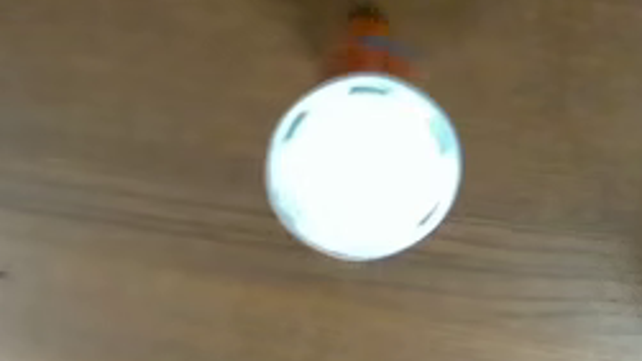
Q: Quick one: is the white cap near (361, 149) under 6 cm wide? Return a boolean.
A: True
Q: What's the range from the camera to the white cap near (361, 149)? (in cm)
A: 14.8 cm
